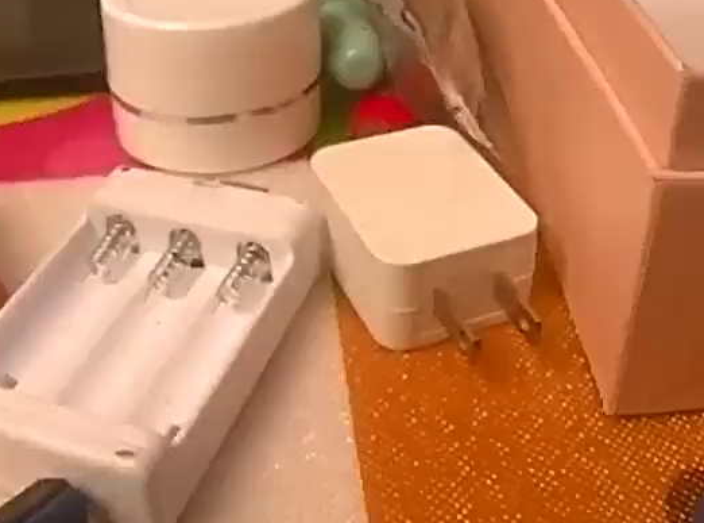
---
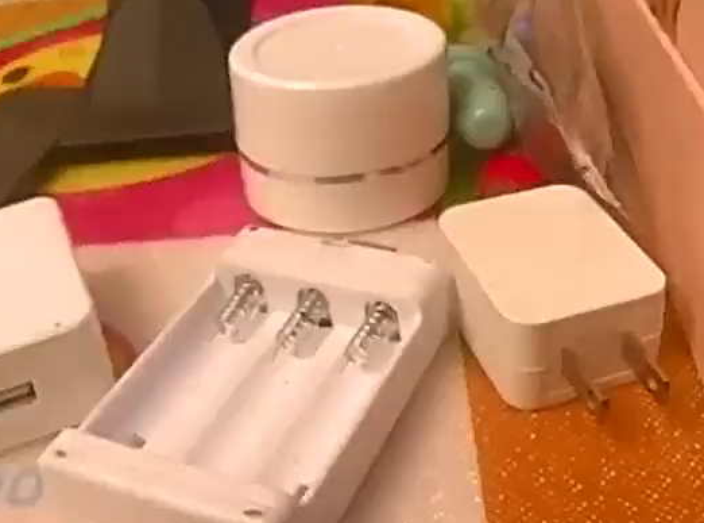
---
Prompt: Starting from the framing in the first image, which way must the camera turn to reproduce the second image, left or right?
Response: left

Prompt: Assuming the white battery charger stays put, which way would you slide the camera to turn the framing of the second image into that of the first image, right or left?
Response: right

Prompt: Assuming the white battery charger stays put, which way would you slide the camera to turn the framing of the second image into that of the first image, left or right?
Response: right

